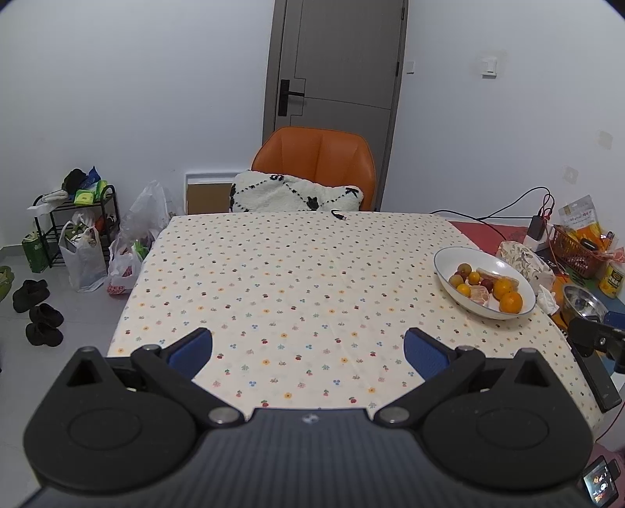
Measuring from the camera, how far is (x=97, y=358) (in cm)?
7.3

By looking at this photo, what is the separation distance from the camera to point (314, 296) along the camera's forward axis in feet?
1.37

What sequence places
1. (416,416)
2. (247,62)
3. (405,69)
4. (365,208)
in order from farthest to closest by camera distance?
1. (405,69)
2. (247,62)
3. (365,208)
4. (416,416)

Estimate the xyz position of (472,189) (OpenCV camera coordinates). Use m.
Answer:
(0.769, -0.339, 1.189)

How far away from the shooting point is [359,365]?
0.32 m

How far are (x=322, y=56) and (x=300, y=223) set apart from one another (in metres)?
1.45

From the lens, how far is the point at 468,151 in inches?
46.47

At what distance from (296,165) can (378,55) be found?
1.17 metres

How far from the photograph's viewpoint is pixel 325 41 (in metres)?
1.41

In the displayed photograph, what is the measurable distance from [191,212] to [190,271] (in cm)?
141.2

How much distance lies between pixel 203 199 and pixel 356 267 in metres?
1.44

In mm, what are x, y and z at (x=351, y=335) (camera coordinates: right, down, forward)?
(53, 93, 356)

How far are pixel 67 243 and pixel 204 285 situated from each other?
1572mm

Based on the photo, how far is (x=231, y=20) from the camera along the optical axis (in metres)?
1.23

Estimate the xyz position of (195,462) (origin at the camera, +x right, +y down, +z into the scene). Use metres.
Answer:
(-0.022, 0.038, 0.042)

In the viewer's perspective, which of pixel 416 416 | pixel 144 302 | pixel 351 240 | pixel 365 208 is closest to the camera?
pixel 416 416

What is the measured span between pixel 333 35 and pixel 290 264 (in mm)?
1678

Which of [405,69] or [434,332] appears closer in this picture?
[434,332]

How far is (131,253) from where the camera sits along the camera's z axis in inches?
55.36

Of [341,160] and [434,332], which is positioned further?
[341,160]

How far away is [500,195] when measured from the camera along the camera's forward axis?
3.354ft

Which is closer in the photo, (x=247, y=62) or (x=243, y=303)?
(x=243, y=303)

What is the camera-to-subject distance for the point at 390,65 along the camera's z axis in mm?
1570
